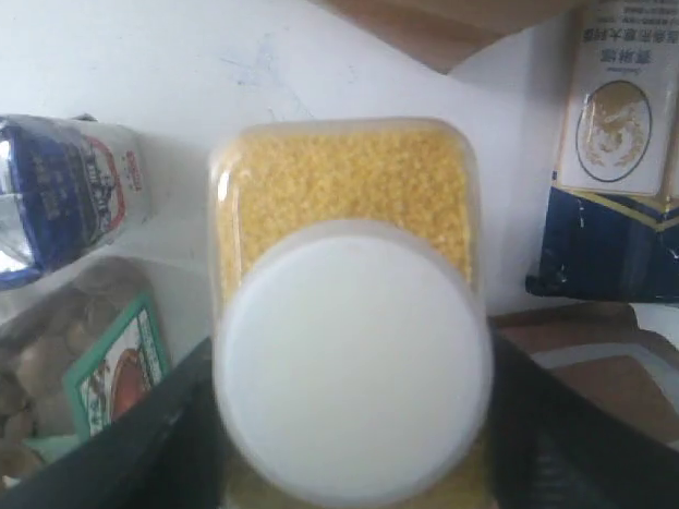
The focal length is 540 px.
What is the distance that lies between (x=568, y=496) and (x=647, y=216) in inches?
8.39

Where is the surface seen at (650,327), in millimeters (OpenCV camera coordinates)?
(166, 39, 291)

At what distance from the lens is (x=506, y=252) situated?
0.28 meters

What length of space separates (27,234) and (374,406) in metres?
0.12

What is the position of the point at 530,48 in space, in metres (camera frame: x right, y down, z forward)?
(0.092, -0.099, 0.256)

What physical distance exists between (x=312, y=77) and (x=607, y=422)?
0.675 feet

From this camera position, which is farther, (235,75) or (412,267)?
(235,75)

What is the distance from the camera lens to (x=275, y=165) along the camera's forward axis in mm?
96

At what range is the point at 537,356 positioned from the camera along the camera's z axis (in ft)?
0.77

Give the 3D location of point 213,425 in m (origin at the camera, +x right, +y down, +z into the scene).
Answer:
(-0.024, 0.032, 0.102)

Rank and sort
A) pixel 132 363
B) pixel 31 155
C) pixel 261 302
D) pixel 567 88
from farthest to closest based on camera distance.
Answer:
pixel 567 88
pixel 132 363
pixel 31 155
pixel 261 302

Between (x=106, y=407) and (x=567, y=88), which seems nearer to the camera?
(x=106, y=407)

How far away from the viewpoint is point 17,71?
0.23 metres

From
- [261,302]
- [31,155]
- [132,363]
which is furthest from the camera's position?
[132,363]

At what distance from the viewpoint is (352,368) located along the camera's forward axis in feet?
0.26

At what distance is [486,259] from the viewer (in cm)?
27.5

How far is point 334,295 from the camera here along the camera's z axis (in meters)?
0.08

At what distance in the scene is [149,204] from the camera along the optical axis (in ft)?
0.81

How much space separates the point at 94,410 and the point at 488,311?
0.616 ft

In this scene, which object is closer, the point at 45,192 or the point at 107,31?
the point at 45,192

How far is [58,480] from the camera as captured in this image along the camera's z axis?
7.0 centimetres

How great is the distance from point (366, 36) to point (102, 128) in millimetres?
123

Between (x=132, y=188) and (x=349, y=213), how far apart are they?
152 millimetres
